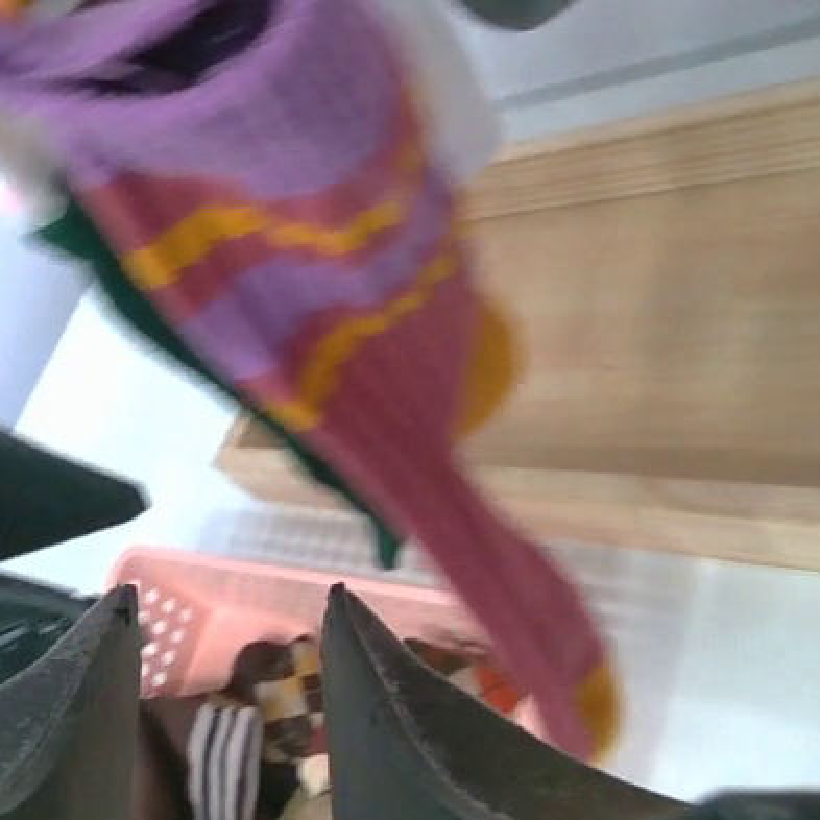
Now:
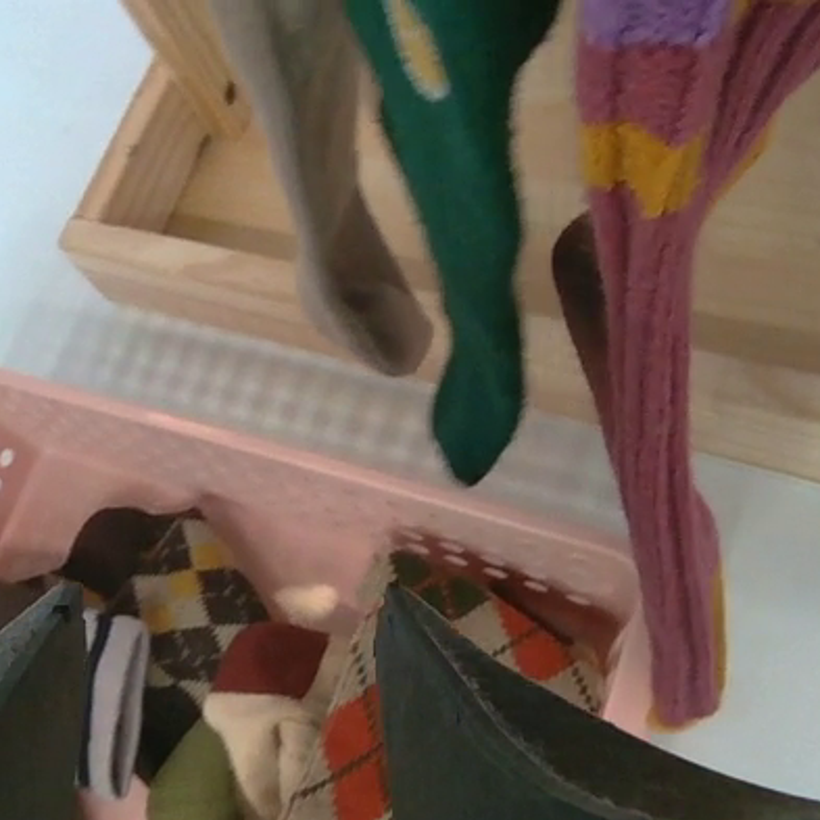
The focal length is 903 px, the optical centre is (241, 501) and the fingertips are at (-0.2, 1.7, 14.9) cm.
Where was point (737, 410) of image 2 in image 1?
[650, 511]
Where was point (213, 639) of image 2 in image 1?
[310, 723]
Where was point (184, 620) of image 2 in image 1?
[290, 711]
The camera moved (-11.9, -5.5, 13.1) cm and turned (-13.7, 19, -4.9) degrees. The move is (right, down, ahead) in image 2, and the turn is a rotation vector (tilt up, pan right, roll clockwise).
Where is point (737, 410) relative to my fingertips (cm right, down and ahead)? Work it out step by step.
Match in image 1: (650, 511)
Lens distortion: small
Without the rotation = (650, 511) rotated by (13.7, -19, 4.9) degrees = (337, 319)
Shift in x = 337 - 737 = -400 px
Pixels from centre = 337 - 241 = 96 px
Depth = (focal length * move right - pixels from centre * move ahead) / shift = (903 * (-11.9) - 96 * 13.1) / (-400) = (-10745.7 - 1257.6) / (-400) = -12003.3 / (-400) = 30.0 cm
Right of the camera = (x - centre x) * depth / focal length = (737 - 241) * 30.0 / 903 = 16.5 cm
Down from the camera = (y - centre y) * depth / focal length = (410 - 501) * 30.0 / 903 = -3.0 cm
Offset = (right, down, depth) - fingertips = (16.5, -3.0, 30.0) - (-0.2, 1.7, 14.9) = (16.7, -4.7, 15.1) cm
Would closing now pinch that exact spot? no
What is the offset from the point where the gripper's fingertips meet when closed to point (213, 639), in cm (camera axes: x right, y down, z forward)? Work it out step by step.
Match in image 1: (310, 723)
Lens distortion: small
Without the rotation = (310, 723) rotated by (13.7, -19, 4.9) degrees = (-4, 497)
Shift in x = -4 - 213 = -217 px
Pixels from centre = -4 - 241 = -245 px
Depth = (focal length * move right - pixels from centre * move ahead) / shift = (903 * (-11.9) - (-245) * 13.1) / (-217) = (-10745.7 - (-3209.5)) / (-217) = -7536.2 / (-217) = 34.7 cm
Right of the camera = (x - centre x) * depth / focal length = (213 - 241) * 34.7 / 903 = -1.1 cm
Down from the camera = (y - centre y) * depth / focal length = (639 - 501) * 34.7 / 903 = 5.3 cm
Offset = (right, down, depth) - fingertips = (-1.1, 5.3, 34.7) - (-0.2, 1.7, 14.9) = (-0.9, 3.6, 19.8) cm
Would closing now pinch that exact spot? no
